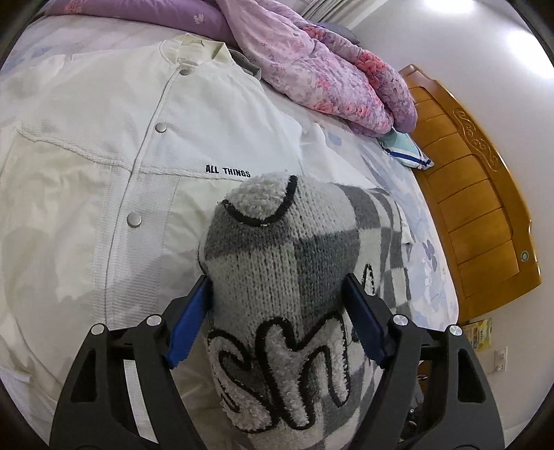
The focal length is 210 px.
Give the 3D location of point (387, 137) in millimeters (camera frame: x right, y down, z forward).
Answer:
(531, -420, 868)

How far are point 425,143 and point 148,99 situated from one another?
1348 millimetres

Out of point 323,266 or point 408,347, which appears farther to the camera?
point 323,266

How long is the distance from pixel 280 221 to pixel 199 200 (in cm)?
13.7

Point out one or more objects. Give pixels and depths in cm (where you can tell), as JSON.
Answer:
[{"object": "wooden bed board", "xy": [477, 207]}, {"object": "white snap-button jacket", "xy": [114, 146], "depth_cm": 16.2}, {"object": "small striped cloth", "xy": [405, 148], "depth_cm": 88.7}]

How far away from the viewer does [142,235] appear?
0.16 m

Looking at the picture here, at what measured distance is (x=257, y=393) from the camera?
86mm

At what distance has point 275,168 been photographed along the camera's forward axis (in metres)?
0.30

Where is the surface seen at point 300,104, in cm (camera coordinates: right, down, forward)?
(6.0, -32.4, 50.7)

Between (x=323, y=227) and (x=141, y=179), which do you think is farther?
(x=141, y=179)

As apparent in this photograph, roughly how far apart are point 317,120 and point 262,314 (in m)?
0.56

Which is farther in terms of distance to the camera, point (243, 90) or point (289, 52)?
point (289, 52)

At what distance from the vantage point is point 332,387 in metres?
0.09

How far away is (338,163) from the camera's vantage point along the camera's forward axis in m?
0.44

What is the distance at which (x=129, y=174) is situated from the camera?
6.59 inches

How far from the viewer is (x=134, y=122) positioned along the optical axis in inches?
7.23

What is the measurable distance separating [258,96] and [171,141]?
219 mm

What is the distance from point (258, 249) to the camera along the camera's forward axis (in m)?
0.10
